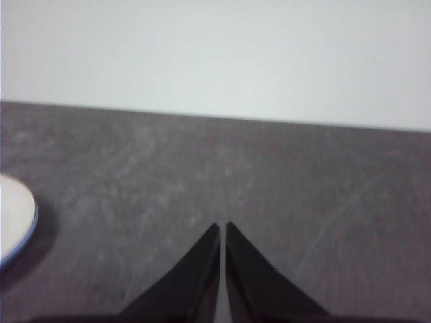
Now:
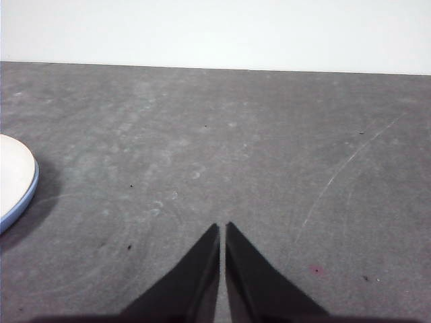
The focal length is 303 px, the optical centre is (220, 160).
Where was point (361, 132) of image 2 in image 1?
[351, 184]
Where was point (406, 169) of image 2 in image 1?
[394, 223]
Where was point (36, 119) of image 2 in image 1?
[37, 160]
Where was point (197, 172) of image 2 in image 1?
[193, 219]
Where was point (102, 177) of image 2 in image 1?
[99, 221]
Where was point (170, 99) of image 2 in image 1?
[169, 144]
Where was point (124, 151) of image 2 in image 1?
[123, 195]
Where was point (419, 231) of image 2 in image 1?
[408, 286]
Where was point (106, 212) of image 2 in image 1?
[101, 258]
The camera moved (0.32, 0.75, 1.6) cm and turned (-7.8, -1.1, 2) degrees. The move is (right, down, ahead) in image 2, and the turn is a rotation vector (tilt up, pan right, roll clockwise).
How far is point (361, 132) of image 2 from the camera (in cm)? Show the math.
Same point in image 1: (351, 184)
Lens distortion: small
With the camera's turn undone = (351, 184) rotated by (7.8, 1.1, -2) degrees = (358, 138)
Disparity in y = 138 - 132 = 6 px, too small to triangulate
Depth by eye ≈ 44.9 cm
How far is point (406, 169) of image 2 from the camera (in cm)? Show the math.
Same point in image 1: (394, 223)
Lens distortion: small
With the camera's turn undone = (394, 223) rotated by (7.8, 1.1, -2) degrees = (400, 175)
Disparity in x = 400 - 406 = -6 px, too small to triangulate
Depth by eye ≈ 37.0 cm
